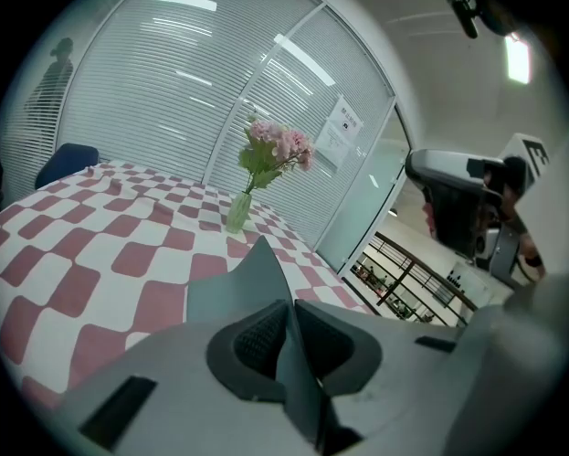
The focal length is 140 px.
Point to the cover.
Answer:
(237, 281)

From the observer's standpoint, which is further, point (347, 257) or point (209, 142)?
point (347, 257)

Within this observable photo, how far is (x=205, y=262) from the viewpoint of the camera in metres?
0.25

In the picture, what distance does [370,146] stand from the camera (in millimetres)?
1058

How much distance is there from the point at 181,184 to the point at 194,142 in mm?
238

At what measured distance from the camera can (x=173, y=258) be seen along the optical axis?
0.21 meters

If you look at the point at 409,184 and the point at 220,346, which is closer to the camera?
the point at 220,346

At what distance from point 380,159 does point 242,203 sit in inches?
68.26

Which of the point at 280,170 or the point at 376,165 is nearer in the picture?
the point at 280,170

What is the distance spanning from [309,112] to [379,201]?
1.58m

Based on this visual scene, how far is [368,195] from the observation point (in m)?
1.56

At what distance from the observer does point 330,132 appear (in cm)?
83.8

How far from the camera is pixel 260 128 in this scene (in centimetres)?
24.8

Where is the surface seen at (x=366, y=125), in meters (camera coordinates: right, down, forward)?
(0.715, -0.905, 0.930)

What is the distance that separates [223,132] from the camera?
0.60 meters

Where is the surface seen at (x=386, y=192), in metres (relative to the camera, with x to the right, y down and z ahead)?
(1.471, -0.521, 1.670)

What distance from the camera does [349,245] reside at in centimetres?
195.4

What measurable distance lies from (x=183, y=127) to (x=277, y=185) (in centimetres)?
64.3
